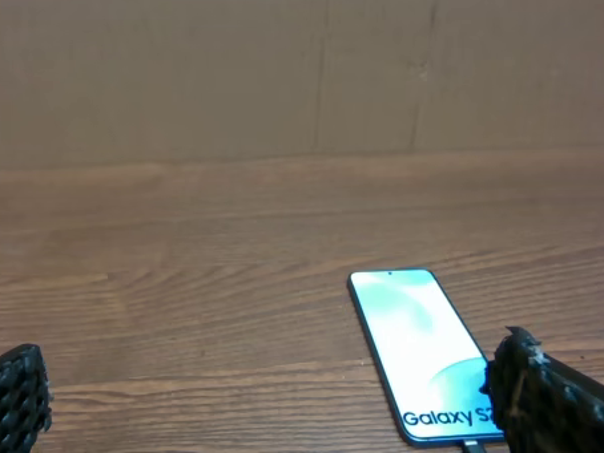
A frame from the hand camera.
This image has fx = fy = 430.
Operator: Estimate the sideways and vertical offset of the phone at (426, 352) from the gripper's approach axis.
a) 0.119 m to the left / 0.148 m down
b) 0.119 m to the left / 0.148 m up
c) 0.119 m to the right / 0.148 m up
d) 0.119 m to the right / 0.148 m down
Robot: d) 0.119 m to the right / 0.148 m down
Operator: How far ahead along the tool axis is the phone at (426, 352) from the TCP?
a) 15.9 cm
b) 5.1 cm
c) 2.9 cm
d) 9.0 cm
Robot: a) 15.9 cm
